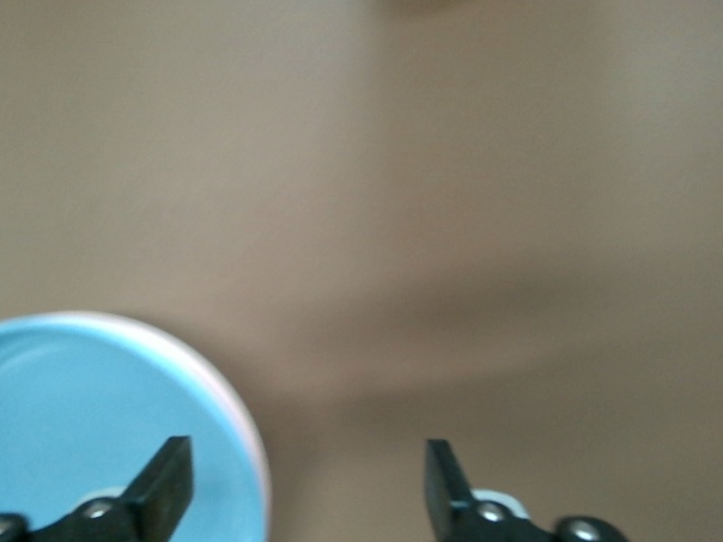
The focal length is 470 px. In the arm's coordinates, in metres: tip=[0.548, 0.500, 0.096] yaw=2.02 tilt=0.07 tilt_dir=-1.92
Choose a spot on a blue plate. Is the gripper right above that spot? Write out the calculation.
Blue plate: pixel (70, 399)
Going straight down, the gripper lands at: (330, 380)
Gap right in the image ≈ -0.146 m
Gap up in the image ≈ -0.007 m
Image right, in the arm's axes = (cos(yaw), sin(yaw)) = (cos(2.02), sin(2.02)) = (-0.434, 0.901)
Image up, in the arm's axes = (-sin(yaw), cos(yaw)) = (-0.901, -0.434)
Move = gap right × image right + gap up × image up = -0.146 × (-0.434, 0.901) + (-0.007) × (-0.901, -0.434) = (0.070, -0.129) m
Target = tip + move = (0.548, 0.500) + (0.070, -0.129) = (0.618, 0.371) m
Length of the move = √(0.070² + (-0.129)²) = 0.147 m
Lined up (within 0.02 m)? 0.147 ≥ 0.02, so no
